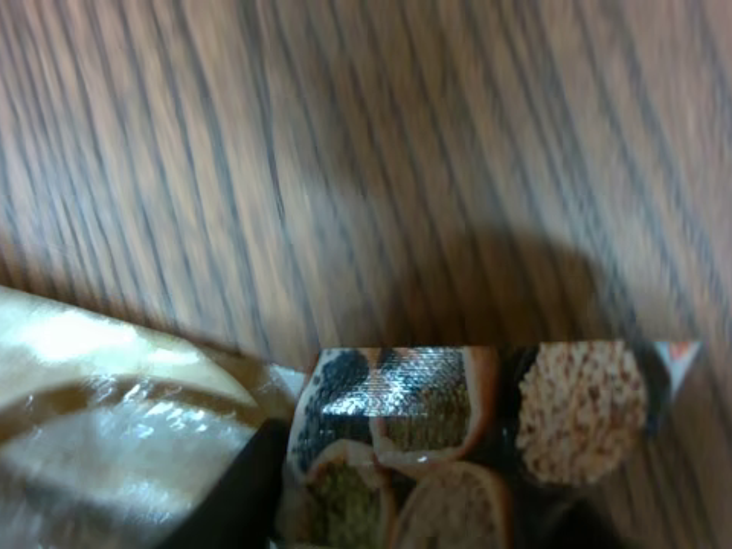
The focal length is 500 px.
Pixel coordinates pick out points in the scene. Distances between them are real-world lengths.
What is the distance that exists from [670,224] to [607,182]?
1.4 cm

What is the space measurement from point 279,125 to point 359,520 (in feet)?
0.220

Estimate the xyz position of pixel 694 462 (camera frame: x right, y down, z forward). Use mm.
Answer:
(64, 37, 95)

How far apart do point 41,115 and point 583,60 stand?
0.100 meters

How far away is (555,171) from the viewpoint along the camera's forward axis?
0.088 metres

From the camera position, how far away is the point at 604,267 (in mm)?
90

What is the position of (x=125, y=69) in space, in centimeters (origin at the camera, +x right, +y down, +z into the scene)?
(-4.4, -3.8, 9.1)

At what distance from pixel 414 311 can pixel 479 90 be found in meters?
0.041

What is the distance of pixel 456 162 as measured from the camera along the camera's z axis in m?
0.089

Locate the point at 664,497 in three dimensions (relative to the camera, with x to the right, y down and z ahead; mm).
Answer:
(59, 44, 97)

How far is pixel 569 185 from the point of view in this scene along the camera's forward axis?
88 millimetres

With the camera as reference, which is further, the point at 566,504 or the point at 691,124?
the point at 691,124

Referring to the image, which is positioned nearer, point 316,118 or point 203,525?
point 203,525

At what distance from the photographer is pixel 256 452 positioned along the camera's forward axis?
0.247 feet

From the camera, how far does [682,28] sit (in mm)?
82

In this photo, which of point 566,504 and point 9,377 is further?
point 9,377

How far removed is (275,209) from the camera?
0.306ft

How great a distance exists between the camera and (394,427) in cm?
7.0

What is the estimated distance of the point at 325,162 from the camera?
0.091 meters
